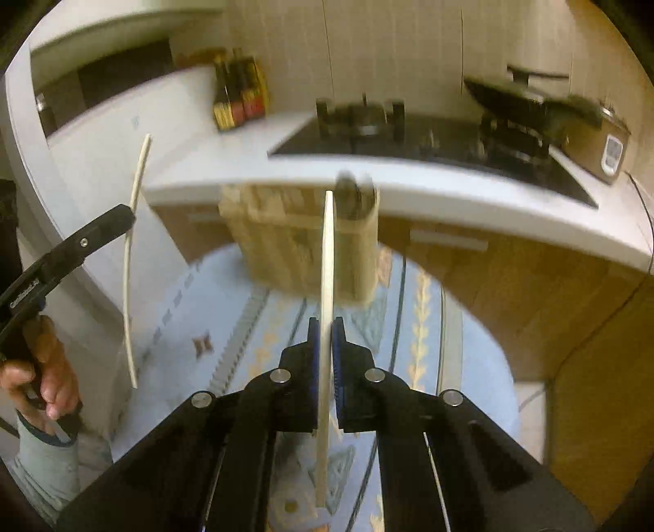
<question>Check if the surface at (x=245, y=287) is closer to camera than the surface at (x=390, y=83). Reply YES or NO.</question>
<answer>YES</answer>
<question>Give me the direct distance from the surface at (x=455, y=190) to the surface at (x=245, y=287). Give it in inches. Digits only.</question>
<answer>13.9</answer>
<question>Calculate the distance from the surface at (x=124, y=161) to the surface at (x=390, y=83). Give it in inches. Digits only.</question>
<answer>32.4</answer>
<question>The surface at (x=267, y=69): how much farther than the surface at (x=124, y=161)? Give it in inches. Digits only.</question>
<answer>11.4</answer>
